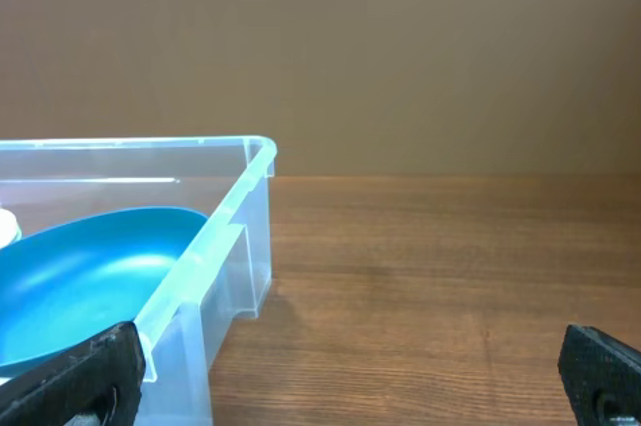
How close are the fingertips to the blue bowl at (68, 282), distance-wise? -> 0.382 meters
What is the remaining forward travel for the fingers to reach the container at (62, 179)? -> 0.308 meters
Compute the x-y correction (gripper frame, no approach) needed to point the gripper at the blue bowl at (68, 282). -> left: 0.257 meters / down: 0.162 meters
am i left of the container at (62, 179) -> no
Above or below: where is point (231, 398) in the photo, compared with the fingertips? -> below
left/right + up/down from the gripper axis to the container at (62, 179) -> left: 0.292 meters / down: 0.099 meters
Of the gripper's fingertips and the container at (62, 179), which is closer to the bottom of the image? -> the gripper's fingertips
